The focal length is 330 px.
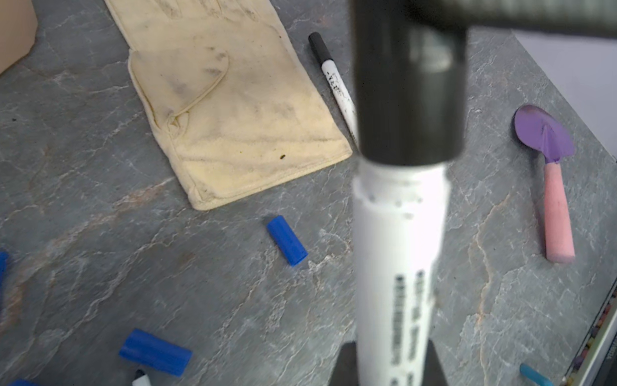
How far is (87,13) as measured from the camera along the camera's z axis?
0.299m

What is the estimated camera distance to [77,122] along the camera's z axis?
0.866ft

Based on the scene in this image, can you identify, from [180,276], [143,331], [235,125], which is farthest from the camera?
[235,125]

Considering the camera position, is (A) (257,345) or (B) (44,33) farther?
(B) (44,33)

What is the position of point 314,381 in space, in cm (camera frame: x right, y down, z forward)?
(0.7, 11.4, 23.0)

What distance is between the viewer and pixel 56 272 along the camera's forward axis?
0.229 meters

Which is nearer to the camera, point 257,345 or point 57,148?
point 257,345

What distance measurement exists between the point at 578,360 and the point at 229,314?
11.95 inches

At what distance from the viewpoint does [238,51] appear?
309 millimetres

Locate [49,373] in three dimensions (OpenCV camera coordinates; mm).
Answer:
(-129, 86, 212)

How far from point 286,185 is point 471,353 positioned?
19.4cm

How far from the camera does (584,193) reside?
1.172ft

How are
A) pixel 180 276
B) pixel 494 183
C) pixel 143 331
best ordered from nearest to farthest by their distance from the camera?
pixel 143 331 < pixel 180 276 < pixel 494 183

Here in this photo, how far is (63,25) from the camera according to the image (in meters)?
0.290

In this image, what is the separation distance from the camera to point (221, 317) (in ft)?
0.770

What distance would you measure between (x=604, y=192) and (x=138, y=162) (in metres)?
0.504

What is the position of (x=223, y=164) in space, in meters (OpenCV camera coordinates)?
(-0.058, -0.020, 0.263)

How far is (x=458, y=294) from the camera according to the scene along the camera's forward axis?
0.894ft

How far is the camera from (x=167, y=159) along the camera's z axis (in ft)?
0.874

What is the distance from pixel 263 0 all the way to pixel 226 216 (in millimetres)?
207

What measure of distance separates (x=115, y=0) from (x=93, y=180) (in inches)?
5.64

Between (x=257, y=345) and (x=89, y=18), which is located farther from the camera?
(x=89, y=18)

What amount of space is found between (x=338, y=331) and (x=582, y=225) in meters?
0.311
